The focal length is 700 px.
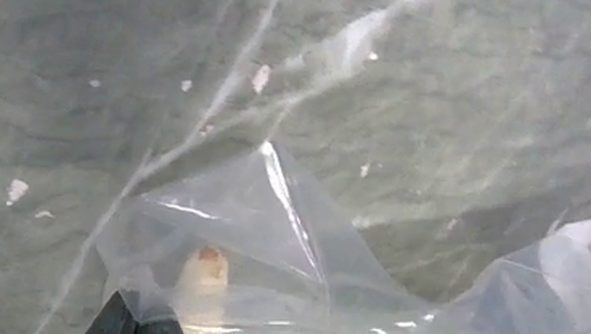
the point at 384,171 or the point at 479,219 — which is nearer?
the point at 384,171

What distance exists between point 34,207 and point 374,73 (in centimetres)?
9.7

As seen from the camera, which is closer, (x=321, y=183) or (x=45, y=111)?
(x=45, y=111)

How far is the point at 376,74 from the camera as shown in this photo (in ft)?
0.643

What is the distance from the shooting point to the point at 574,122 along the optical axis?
0.242 meters

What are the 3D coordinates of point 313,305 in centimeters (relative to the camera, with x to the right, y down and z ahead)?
(0.5, 4.6, 23.2)

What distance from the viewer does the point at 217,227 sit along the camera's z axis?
198mm

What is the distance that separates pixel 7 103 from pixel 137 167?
3.8cm

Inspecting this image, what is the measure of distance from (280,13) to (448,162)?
0.081 m

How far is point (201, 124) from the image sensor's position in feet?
0.586

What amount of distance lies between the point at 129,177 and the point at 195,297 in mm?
49

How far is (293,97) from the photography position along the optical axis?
187 millimetres

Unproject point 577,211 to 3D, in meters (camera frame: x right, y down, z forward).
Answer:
(0.099, 0.017, 0.268)

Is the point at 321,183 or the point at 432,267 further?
the point at 432,267

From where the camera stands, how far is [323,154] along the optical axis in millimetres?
202

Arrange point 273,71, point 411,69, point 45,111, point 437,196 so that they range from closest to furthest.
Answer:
point 45,111 → point 273,71 → point 411,69 → point 437,196

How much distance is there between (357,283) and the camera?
0.236 metres

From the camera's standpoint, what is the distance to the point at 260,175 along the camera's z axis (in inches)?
7.69

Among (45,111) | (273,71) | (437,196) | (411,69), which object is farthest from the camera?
(437,196)

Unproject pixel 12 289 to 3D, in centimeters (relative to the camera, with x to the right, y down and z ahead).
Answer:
(-7.6, 3.3, 17.6)

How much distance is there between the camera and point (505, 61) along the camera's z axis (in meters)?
0.215

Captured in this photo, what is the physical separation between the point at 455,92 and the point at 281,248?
67 mm

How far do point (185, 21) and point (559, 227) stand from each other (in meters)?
0.169
